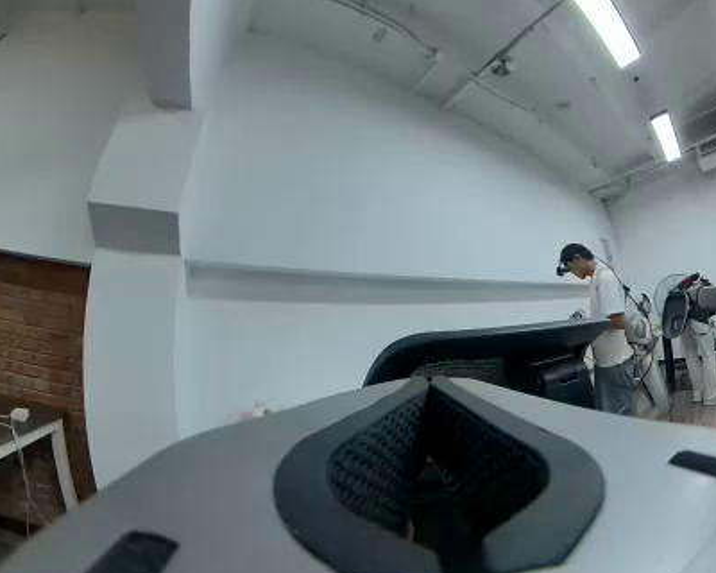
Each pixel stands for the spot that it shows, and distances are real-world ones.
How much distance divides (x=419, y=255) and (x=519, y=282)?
42.36 inches

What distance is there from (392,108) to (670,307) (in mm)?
3533

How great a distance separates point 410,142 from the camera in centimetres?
180.7

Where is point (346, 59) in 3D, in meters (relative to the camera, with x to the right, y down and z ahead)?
(-0.183, -1.729, 1.688)

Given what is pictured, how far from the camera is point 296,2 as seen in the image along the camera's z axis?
1245 millimetres

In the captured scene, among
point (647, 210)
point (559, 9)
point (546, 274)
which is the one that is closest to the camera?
point (559, 9)

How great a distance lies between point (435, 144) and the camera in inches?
75.09

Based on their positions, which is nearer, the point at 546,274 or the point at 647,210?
the point at 546,274

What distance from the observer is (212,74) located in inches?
45.62

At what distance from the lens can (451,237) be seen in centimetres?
179.5

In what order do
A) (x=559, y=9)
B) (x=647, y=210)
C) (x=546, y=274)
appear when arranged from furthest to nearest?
1. (x=647, y=210)
2. (x=546, y=274)
3. (x=559, y=9)

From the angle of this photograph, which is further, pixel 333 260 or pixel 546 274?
pixel 546 274

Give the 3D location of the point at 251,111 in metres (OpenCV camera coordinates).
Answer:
(-0.659, -0.961, 1.362)

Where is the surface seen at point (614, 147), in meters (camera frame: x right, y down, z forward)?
(3.446, -1.828, 2.294)

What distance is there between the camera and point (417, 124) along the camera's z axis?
187.2 centimetres

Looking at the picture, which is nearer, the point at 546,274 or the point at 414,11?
the point at 414,11

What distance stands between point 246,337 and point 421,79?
2.145 metres

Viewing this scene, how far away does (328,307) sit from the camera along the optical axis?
1538 millimetres

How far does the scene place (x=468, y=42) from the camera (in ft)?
4.976

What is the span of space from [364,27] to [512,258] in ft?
7.187

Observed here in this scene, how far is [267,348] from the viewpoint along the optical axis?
1385 millimetres

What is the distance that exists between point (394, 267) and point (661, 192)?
4755 millimetres

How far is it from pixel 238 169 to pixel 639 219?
5435mm
